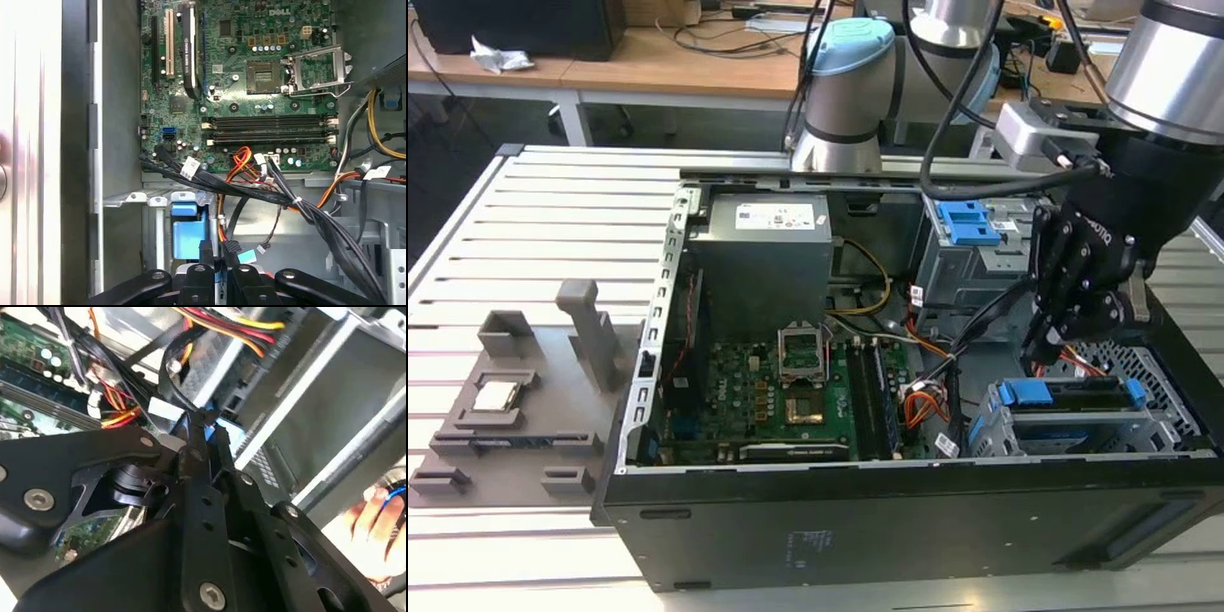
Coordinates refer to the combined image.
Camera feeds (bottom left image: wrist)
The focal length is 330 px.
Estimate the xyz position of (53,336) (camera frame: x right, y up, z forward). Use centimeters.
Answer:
(-12.9, 10.6, 27.0)

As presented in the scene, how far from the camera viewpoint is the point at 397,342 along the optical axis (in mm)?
164

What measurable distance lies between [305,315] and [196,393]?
67 millimetres

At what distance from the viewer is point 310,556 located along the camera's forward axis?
0.349 ft

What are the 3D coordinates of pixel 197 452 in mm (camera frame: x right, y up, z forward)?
(-2, 2, 122)

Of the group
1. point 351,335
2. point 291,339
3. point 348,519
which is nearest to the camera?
point 291,339

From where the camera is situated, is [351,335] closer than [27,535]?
No

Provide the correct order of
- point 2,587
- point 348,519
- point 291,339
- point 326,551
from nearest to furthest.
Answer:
point 2,587
point 326,551
point 291,339
point 348,519

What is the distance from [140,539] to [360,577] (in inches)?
2.63

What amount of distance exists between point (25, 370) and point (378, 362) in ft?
0.893

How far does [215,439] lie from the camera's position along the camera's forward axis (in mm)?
147

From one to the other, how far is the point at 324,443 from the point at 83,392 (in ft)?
0.695

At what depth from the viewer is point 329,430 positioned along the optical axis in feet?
0.754

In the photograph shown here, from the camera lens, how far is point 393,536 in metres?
0.411

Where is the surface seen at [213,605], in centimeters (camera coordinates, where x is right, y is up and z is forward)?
(0.2, -2.7, 6.2)

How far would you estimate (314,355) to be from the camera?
0.161 metres

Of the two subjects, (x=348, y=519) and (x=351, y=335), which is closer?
(x=351, y=335)

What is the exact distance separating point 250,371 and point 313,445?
10.1 cm

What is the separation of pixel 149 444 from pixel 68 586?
0.199 ft

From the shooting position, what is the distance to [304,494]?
0.196 m

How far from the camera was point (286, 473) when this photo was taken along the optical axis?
25.4 cm

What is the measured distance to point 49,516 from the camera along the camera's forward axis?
0.066 m

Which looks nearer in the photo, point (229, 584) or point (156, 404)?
point (229, 584)
